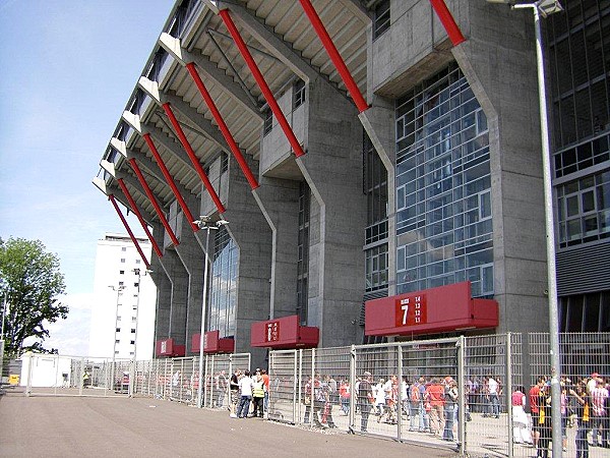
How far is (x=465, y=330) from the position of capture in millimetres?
26828

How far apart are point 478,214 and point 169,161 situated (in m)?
38.8

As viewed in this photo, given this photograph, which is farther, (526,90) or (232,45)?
(232,45)

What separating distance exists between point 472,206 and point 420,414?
44.8ft

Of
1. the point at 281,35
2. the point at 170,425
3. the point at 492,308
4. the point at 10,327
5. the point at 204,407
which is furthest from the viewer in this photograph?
the point at 10,327

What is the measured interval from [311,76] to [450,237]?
1481 cm

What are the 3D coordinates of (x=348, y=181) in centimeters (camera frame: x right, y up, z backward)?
(237, 259, -3916)

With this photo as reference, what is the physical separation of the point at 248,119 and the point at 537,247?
2743 centimetres

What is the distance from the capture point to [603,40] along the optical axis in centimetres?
2616

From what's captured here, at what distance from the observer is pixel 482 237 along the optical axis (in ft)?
88.3

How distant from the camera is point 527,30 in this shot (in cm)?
2784

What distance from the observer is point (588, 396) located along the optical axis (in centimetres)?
1219

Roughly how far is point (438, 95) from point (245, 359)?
13.8 metres

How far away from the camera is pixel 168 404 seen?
33562 millimetres

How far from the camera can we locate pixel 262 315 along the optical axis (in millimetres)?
50438

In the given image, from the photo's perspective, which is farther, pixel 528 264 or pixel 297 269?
pixel 297 269

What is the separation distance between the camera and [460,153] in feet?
94.8

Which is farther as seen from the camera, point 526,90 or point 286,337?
point 286,337

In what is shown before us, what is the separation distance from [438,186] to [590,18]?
8.62 meters

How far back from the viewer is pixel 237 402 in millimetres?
26453

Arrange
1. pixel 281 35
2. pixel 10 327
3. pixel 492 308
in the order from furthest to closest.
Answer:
pixel 10 327, pixel 281 35, pixel 492 308

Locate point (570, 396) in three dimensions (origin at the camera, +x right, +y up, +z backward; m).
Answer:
(4.74, -2.98, -12.73)

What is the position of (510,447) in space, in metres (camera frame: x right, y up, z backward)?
(3.74, -3.96, -12.97)
